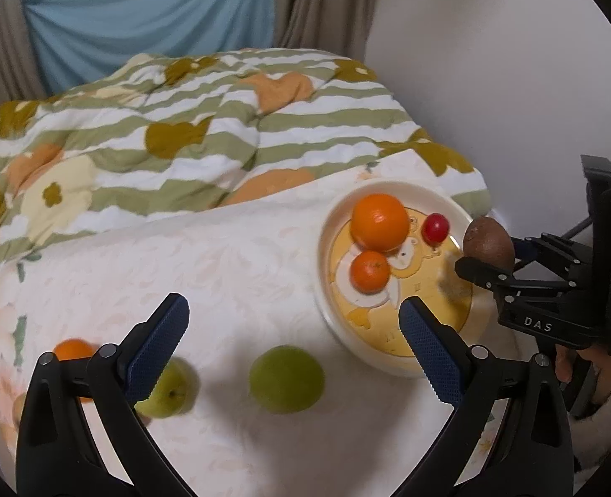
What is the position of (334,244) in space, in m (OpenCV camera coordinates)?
(0.027, -0.003, 0.244)

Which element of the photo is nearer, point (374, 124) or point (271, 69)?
point (374, 124)

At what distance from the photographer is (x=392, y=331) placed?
213 mm

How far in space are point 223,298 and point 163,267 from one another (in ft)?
0.224

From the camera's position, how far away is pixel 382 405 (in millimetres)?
187

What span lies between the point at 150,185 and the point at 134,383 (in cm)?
54.3

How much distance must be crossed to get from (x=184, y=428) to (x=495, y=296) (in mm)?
262

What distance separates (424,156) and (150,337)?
1.813 feet

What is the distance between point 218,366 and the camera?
18.9 cm

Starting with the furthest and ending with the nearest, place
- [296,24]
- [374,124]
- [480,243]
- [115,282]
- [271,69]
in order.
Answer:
[296,24], [271,69], [374,124], [115,282], [480,243]

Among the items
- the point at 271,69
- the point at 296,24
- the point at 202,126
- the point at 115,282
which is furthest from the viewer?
the point at 296,24

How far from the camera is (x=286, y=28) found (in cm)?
89.9

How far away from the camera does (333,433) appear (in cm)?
17.2

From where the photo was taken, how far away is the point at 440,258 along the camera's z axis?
25.3 cm

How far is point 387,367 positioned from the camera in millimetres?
171

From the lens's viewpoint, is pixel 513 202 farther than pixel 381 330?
Yes

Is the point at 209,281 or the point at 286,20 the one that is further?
the point at 286,20

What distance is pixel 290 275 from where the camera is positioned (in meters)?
0.235

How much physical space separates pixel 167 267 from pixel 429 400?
0.277m

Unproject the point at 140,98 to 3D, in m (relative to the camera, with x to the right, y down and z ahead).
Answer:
(-0.562, -0.496, 0.631)

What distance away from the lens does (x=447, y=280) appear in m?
0.241

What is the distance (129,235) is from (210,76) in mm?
740

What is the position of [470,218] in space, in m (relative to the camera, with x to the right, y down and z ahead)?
(0.186, -0.029, 0.246)
